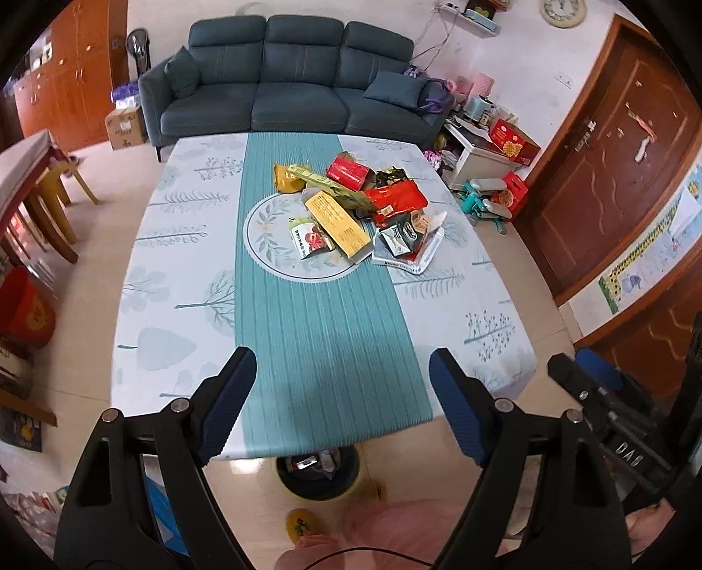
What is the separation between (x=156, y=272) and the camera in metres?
0.373

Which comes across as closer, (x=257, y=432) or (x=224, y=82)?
(x=257, y=432)

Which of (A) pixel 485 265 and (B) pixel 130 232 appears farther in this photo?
(B) pixel 130 232

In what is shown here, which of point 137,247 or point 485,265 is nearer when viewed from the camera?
point 137,247

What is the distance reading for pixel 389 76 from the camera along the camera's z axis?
6.068ft

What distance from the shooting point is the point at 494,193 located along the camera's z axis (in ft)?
6.925

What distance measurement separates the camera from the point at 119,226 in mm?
1239

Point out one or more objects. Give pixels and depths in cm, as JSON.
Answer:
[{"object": "heaped colourful wrappers", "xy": [360, 206], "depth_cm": 48.9}, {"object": "table", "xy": [184, 246], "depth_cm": 41.5}]

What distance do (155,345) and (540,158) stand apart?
2738 mm

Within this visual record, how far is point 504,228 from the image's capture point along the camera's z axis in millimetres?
2102

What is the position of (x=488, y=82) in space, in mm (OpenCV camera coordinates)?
(1497, -2038, 1976)

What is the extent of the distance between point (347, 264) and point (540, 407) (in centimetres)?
159.9

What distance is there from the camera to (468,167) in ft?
6.345

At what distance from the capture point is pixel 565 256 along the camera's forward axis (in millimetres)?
1800

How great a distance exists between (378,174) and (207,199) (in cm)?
37.7

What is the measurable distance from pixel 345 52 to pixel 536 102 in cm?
180.5

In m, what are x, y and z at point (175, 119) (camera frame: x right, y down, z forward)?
(-1.181, -1.089, 1.355)

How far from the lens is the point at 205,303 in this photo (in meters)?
0.368
